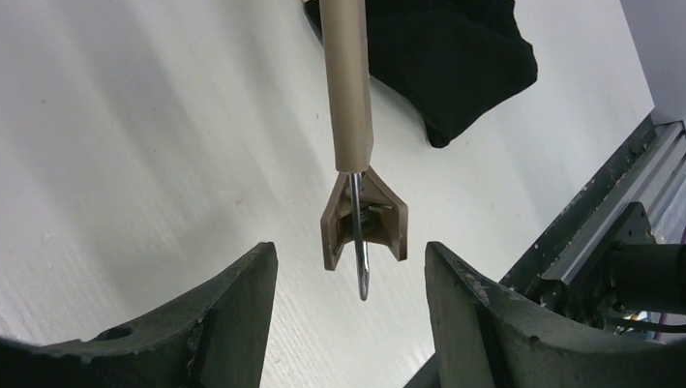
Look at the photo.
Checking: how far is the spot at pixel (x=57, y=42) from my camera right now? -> About 0.183 metres from the camera.
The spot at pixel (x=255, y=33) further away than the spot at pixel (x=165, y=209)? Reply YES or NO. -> YES.
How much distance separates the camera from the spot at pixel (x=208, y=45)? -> The spot at pixel (x=208, y=45) sits about 0.218 metres away.
